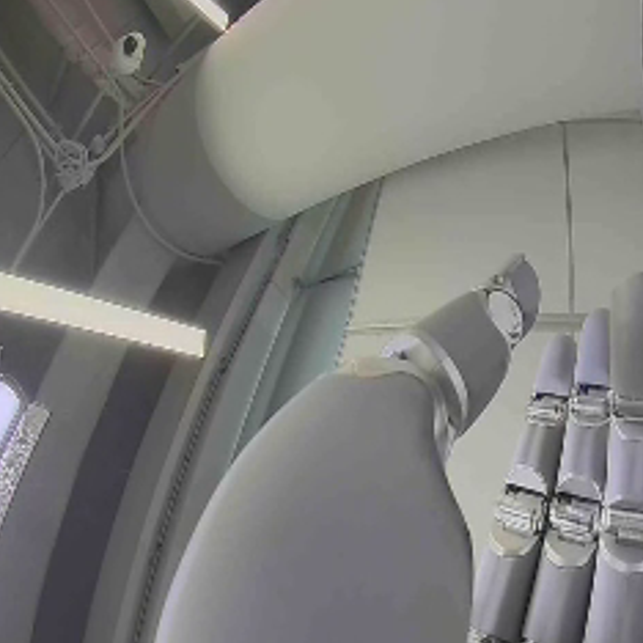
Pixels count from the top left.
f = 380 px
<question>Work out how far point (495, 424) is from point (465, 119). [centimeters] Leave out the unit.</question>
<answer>93</answer>
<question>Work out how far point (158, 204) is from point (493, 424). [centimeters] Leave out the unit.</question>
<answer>201</answer>
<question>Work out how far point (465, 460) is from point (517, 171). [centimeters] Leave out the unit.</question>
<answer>106</answer>
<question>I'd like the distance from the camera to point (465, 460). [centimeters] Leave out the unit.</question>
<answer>96</answer>
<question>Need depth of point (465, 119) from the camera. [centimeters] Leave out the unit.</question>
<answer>131</answer>
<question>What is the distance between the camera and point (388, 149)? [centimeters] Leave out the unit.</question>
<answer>153</answer>
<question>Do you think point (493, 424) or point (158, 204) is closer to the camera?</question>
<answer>point (493, 424)</answer>
